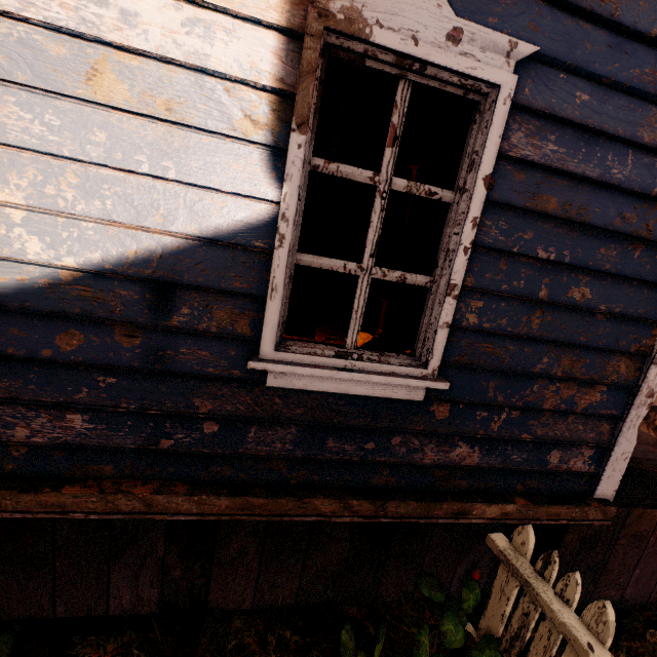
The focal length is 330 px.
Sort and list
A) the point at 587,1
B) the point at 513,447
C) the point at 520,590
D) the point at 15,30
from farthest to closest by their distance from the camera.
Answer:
1. the point at 520,590
2. the point at 513,447
3. the point at 587,1
4. the point at 15,30

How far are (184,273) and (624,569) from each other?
3.76 meters

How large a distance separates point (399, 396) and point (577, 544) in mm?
1947

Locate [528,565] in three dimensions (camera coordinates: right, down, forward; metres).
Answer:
(1.12, 1.33, 1.85)

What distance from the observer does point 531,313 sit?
1830 millimetres

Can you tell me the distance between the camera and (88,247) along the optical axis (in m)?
1.38

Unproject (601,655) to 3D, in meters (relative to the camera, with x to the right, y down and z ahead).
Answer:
(1.20, 1.44, 1.45)

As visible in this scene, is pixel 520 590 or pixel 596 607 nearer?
pixel 596 607

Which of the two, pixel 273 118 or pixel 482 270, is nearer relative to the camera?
pixel 273 118

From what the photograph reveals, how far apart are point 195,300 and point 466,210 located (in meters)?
1.35

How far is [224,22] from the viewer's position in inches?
50.0

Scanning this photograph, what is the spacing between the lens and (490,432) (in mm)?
1979

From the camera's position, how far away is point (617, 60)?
1555mm

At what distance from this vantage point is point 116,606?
198cm

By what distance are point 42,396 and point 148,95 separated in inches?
53.9

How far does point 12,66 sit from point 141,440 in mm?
1579

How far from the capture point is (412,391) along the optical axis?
1756 millimetres

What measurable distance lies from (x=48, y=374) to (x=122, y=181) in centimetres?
92

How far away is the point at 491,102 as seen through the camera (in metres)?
1.50

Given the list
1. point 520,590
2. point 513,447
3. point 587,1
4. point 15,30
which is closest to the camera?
point 15,30

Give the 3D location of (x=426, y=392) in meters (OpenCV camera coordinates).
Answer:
(0.55, 0.36, 1.83)

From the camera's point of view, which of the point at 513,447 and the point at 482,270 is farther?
the point at 513,447

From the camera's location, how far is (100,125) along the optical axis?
4.21 feet
